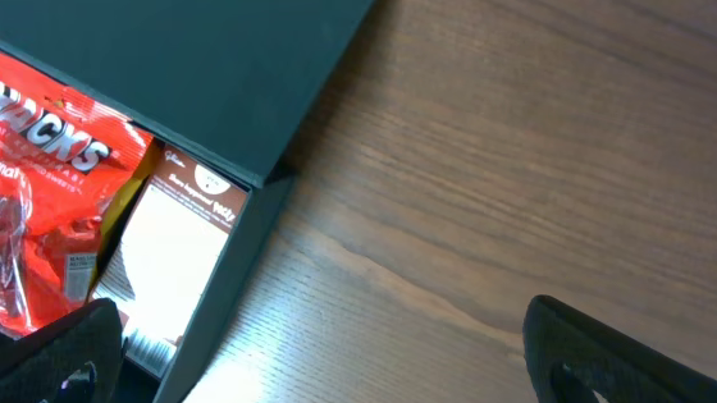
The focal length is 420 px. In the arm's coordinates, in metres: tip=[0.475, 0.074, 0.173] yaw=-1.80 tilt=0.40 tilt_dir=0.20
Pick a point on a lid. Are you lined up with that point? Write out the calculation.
Lid: at (199, 36)
Where the gripper would land: (364, 211)
Offset right in the image ≈ -0.086 m
Offset up in the image ≈ 0.101 m
Image right, in the arm's axes = (cos(yaw), sin(yaw)) = (cos(-1.80), sin(-1.80)) = (-0.227, -0.974)
Image up, in the arm's axes = (-sin(yaw), cos(yaw)) = (0.974, -0.227)
Move = offset right × image right + offset up × image up = -0.086 × (-0.227, -0.974) + 0.101 × (0.974, -0.227) = (0.118, 0.061) m
Goal = tip + move = (0.475, 0.074) + (0.118, 0.061) = (0.593, 0.135) m
Length of the move = √(0.118² + 0.061²) = 0.133 m
Lined up (within 0.02 m)? 0.133 ≥ 0.02, so no
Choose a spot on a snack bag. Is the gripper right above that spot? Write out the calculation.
Snack bag: at (56, 149)
Where the gripper would land: (364, 211)
Offset right in the image ≈ -0.168 m
Offset up in the image ≈ 0.041 m
Image right, in the arm's axes = (cos(yaw), sin(yaw)) = (cos(-1.80), sin(-1.80)) = (-0.227, -0.974)
Image up, in the arm's axes = (-sin(yaw), cos(yaw)) = (0.974, -0.227)
Move = offset right × image right + offset up × image up = -0.168 × (-0.227, -0.974) + 0.041 × (0.974, -0.227) = (0.078, 0.154) m
Goal = tip + move = (0.475, 0.074) + (0.078, 0.154) = (0.553, 0.228) m
Length of the move = √(0.078² + 0.154²) = 0.173 m
Lined up (within 0.02 m)? 0.173 ≥ 0.02, so no
